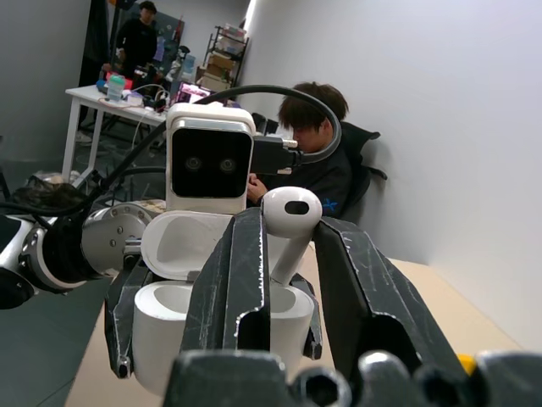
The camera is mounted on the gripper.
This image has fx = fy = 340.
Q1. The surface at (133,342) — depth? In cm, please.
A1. About 10.1 centimetres

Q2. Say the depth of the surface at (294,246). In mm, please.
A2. About 107 millimetres

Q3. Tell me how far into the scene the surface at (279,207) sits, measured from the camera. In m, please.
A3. About 0.098 metres

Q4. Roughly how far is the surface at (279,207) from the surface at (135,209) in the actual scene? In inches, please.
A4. About 7.4 inches

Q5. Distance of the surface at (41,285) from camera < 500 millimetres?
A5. Yes

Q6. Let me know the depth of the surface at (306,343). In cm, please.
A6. About 12.2 centimetres

